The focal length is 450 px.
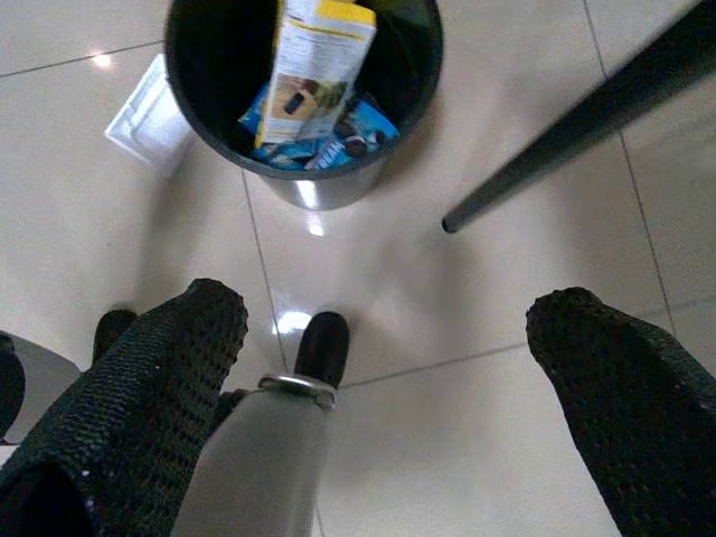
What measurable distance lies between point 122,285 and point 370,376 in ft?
1.22

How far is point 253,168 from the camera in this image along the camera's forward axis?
1.320ft

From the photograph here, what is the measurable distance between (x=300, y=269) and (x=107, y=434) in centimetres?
58.0

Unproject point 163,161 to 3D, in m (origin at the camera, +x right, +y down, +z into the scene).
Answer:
(-0.268, -0.144, 0.631)

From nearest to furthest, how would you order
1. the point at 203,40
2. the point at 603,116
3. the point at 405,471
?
the point at 603,116 → the point at 203,40 → the point at 405,471

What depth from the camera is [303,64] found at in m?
0.49

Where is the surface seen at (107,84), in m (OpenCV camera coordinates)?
(-0.349, -0.254, 0.634)

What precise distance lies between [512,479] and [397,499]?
16.1 centimetres

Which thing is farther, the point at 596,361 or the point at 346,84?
the point at 346,84

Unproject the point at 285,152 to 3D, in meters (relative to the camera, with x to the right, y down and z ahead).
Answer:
(-0.089, -0.144, 0.581)

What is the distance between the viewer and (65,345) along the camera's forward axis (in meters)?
0.63

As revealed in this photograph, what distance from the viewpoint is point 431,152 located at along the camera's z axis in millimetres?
630

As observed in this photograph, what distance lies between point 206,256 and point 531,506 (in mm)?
568

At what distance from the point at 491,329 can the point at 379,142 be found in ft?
0.99

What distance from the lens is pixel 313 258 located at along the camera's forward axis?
635 mm

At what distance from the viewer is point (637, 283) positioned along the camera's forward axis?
24.81 inches

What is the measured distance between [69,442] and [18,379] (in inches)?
14.86

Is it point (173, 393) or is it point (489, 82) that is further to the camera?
point (489, 82)

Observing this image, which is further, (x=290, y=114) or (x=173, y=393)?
(x=290, y=114)

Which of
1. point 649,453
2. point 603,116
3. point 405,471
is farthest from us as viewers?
point 405,471

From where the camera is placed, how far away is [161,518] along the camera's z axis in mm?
64

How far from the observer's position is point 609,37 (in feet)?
2.12

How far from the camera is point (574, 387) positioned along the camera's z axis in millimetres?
87
